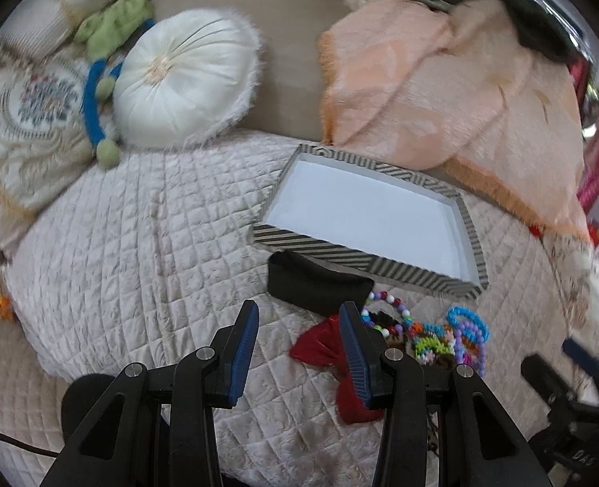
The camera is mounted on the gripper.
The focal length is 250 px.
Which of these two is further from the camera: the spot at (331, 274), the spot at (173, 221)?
the spot at (173, 221)
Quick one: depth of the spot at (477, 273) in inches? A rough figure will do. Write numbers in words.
twelve inches
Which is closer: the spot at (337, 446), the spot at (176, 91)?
the spot at (337, 446)
